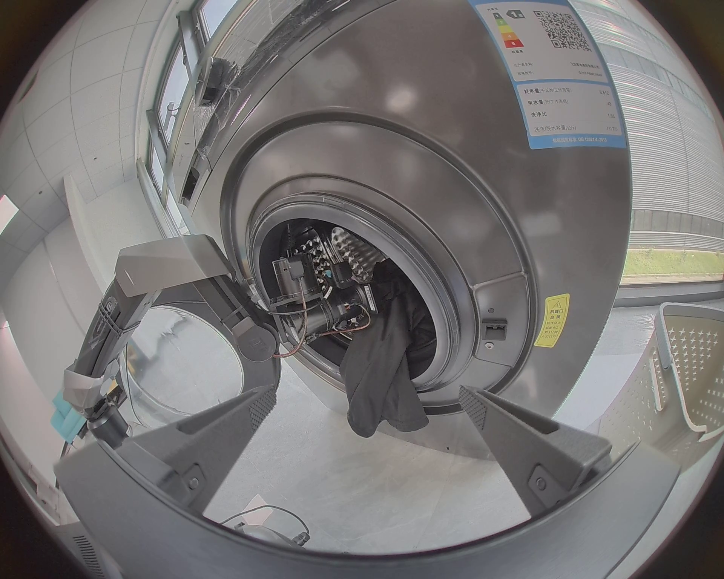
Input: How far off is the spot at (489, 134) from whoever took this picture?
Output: around 7.6 centimeters
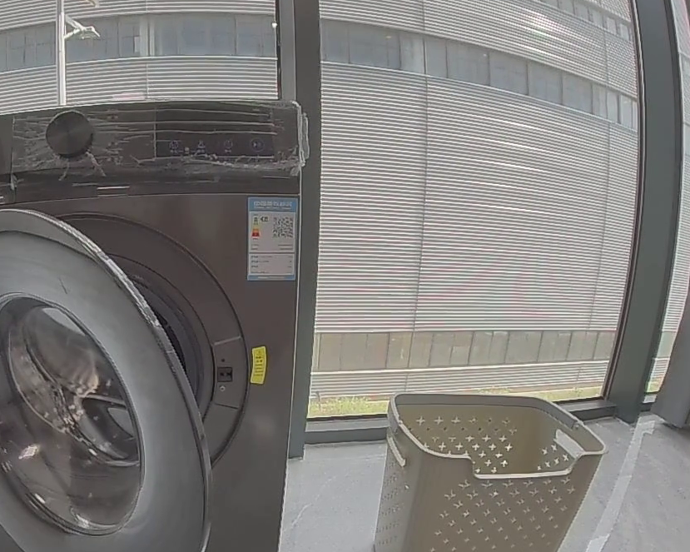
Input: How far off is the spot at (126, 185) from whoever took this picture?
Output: around 49.2 centimeters
